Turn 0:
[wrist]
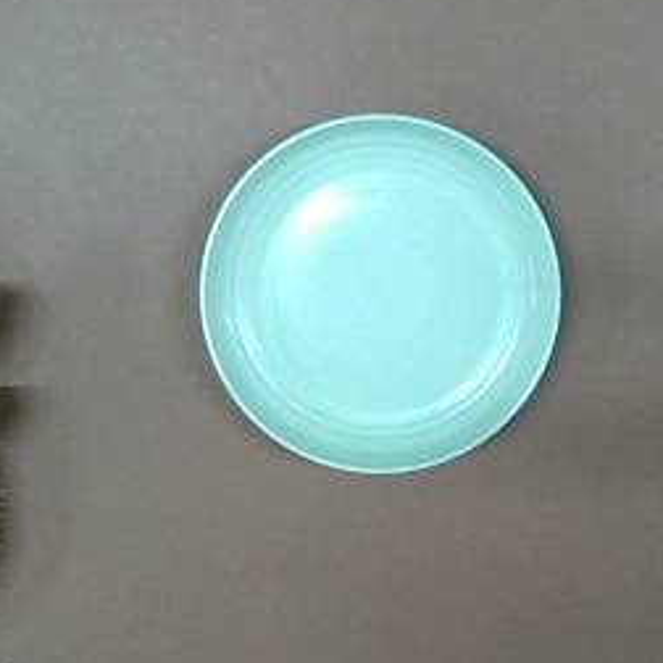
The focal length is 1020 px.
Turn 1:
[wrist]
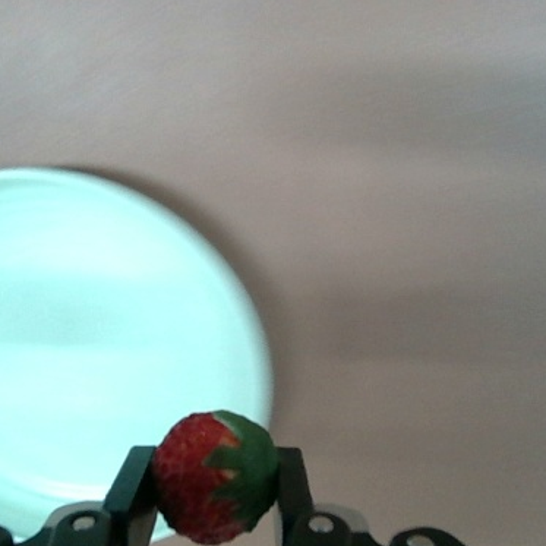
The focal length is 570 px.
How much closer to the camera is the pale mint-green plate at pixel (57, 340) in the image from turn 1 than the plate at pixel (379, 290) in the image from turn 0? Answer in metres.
0.302 metres
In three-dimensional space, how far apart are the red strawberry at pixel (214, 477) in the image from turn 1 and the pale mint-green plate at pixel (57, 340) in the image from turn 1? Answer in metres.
0.170 metres
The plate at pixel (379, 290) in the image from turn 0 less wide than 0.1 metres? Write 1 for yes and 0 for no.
0
